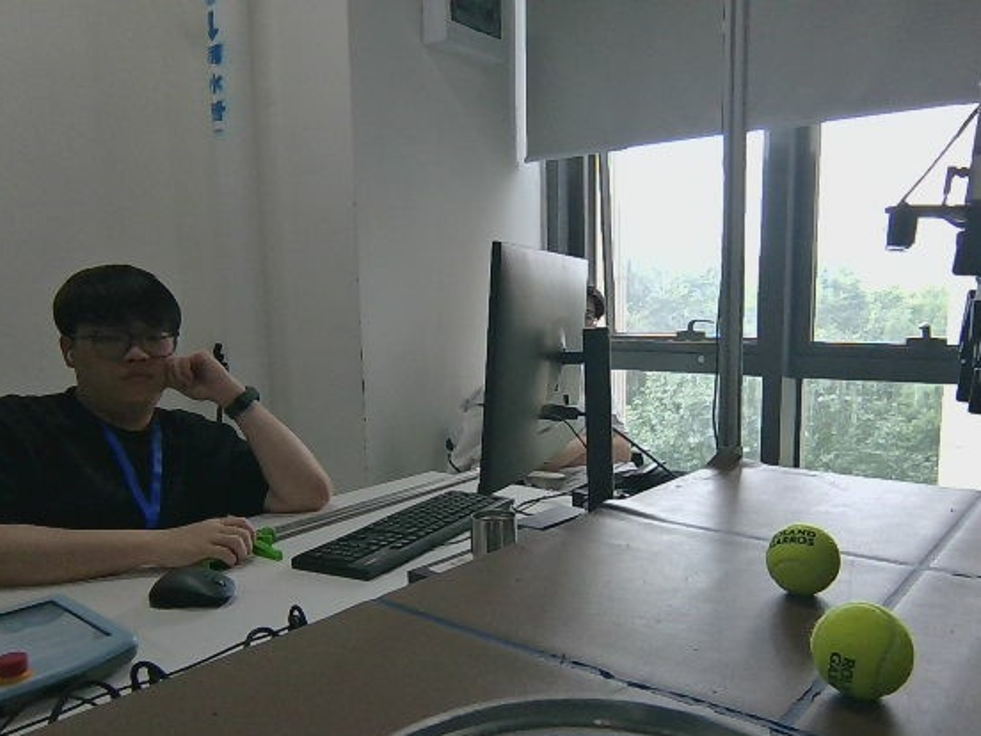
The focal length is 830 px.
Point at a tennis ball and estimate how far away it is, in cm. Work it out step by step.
Location: (859, 644)
Edges: (813, 651), (912, 651)
Size in the image = 912 - 813 = 99 px
True size ~ 6.5 cm
Depth = focal length * true size / size in the image = 830 * 6.5 / 99 = 54.5 cm
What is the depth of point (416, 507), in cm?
145.9
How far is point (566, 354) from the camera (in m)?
1.27
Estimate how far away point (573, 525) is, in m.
1.03
